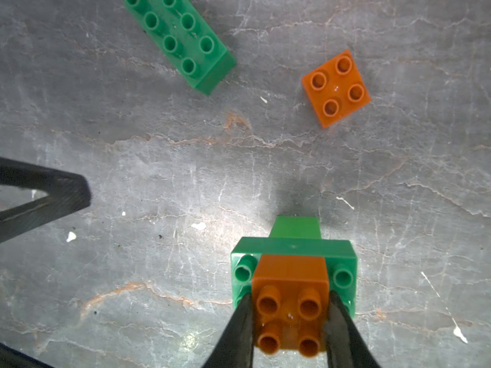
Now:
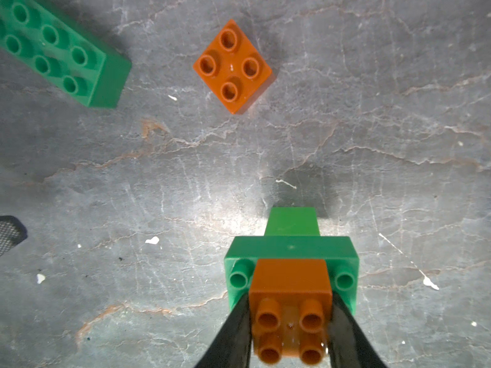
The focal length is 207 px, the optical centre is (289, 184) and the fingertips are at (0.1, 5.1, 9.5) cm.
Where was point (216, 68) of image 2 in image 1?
[325, 85]
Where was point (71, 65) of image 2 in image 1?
[195, 50]
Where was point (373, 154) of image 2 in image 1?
[432, 195]
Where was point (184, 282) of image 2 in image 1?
[216, 275]
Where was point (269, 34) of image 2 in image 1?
[366, 69]
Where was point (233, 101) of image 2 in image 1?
[332, 116]
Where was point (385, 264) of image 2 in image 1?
[420, 304]
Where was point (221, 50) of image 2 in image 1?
[333, 72]
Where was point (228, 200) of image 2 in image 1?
[286, 204]
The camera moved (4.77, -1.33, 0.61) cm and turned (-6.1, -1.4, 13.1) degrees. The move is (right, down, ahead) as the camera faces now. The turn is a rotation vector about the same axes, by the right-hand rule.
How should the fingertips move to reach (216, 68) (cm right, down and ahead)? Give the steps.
In image 1: (325, 85)
Lens distortion: small
With the camera's turn undone = (325, 85) rotated by (6.1, 1.4, -13.1) degrees = (305, 49)
Shift in x = 305 - 216 = 89 px
Pixels from centre = 305 - 289 = 16 px
Depth = (focal length · move right - pixels from centre · move ahead) / shift = (207 · 4.77 - 16 · 0.61) / 89 = (987.39 - 9.76) / 89 = 977.63 / 89 = 11.0 cm
Right of the camera ≈ -3.9 cm
Down from the camera ≈ -5.8 cm
Offset = (right, down, depth) - fingertips = (-3.9, -5.8, 11.0) - (0.1, 5.1, 9.5) = (-4.0, -10.9, 1.5) cm
Between the fingers? no
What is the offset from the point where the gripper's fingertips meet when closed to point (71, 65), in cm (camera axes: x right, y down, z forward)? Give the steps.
In image 1: (195, 50)
Lens distortion: small
With the camera's turn undone = (195, 50) rotated by (6.1, 1.4, -13.1) degrees = (162, 45)
Shift in x = 162 - 71 = 91 px
Pixels from centre = 162 - 289 = -127 px
Depth = (focal length · move right - pixels from centre · move ahead) / shift = (207 · 4.77 - (-127) · 0.61) / 91 = (987.39 - (-77.47)) / 91 = 1064.86 / 91 = 11.7 cm
Right of the camera ≈ -12.4 cm
Down from the camera ≈ -6.3 cm
Offset = (right, down, depth) - fingertips = (-12.4, -6.3, 11.7) - (0.1, 5.1, 9.5) = (-12.5, -11.4, 2.2) cm
Between the fingers? no
